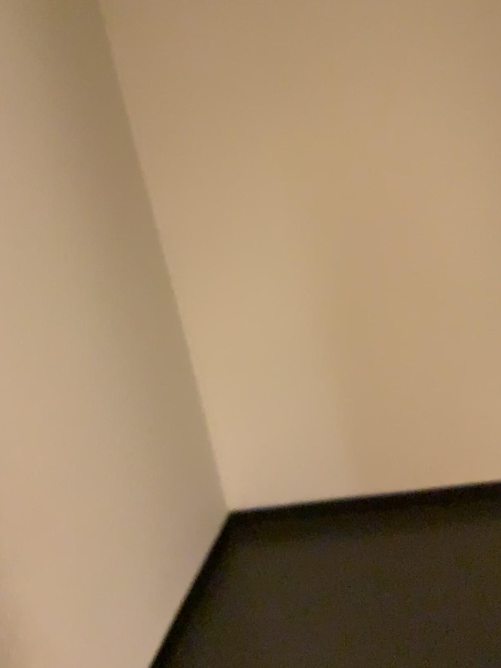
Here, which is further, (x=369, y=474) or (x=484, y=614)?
(x=369, y=474)

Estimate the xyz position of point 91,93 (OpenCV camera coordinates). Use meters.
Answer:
(-0.66, -1.00, 2.78)

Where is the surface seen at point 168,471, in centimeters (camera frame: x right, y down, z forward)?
(-35, 58, 288)

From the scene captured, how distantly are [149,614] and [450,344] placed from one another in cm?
167

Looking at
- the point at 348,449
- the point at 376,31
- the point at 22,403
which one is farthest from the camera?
the point at 348,449

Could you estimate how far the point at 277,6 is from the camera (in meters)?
2.84

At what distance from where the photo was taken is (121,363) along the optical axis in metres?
2.61

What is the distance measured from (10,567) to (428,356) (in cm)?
198

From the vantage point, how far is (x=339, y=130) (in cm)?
290

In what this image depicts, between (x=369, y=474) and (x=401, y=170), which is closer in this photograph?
(x=401, y=170)

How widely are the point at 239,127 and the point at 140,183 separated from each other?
526 mm

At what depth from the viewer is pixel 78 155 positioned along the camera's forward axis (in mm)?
2570

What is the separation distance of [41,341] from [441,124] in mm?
1857

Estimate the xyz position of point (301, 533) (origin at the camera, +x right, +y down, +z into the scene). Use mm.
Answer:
(236, 917, 3145)

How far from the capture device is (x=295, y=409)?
324 cm

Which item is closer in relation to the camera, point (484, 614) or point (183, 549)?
point (484, 614)

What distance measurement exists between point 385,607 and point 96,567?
1.05 metres

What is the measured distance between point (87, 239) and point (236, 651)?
1580 mm

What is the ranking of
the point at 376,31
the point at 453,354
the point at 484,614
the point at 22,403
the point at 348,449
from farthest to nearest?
1. the point at 348,449
2. the point at 453,354
3. the point at 376,31
4. the point at 484,614
5. the point at 22,403

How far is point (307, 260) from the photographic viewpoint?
10.0ft

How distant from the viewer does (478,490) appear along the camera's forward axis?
313 centimetres

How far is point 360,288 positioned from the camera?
9.97 feet

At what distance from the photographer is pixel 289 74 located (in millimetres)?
2893
